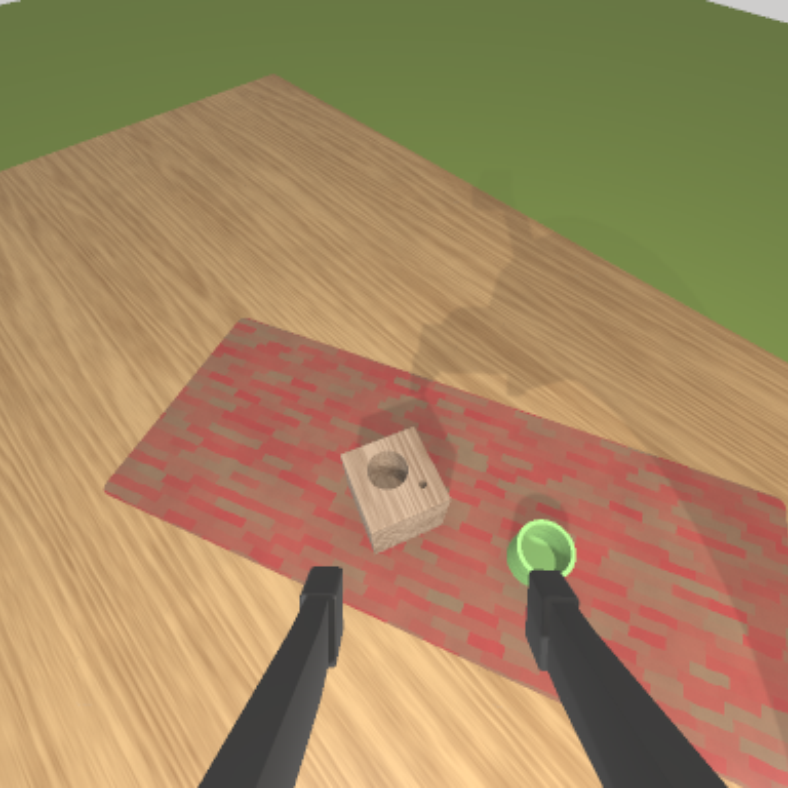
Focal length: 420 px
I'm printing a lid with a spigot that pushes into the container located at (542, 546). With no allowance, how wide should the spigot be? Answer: approx. 4 centimeters
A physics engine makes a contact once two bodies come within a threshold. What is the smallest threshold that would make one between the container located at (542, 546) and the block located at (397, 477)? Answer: approx. 6 centimeters
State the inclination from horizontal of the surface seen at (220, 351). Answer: approx. 1°
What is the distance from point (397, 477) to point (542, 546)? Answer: approx. 15 centimeters
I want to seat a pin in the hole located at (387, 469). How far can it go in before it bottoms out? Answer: approx. 6 centimeters
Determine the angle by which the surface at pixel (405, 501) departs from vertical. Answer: approx. 90°
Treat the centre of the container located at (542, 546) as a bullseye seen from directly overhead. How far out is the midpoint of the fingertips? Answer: approx. 13 centimeters
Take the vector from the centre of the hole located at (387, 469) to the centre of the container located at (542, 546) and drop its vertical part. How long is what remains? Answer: approx. 14 centimeters
